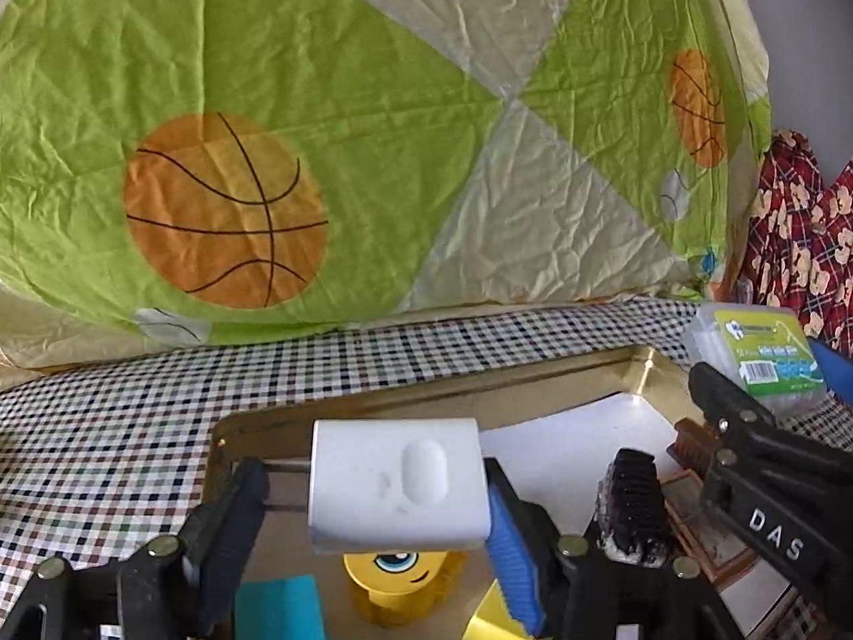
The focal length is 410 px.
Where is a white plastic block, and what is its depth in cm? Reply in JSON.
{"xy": [398, 483], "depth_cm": 10.3}
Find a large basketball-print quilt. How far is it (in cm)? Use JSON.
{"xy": [247, 138], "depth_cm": 25.3}
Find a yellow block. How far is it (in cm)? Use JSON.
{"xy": [495, 634], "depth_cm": 11.2}
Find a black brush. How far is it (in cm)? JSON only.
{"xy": [635, 507], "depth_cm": 13.5}
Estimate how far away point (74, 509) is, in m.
0.196
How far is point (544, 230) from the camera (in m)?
0.345
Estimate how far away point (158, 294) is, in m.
0.292
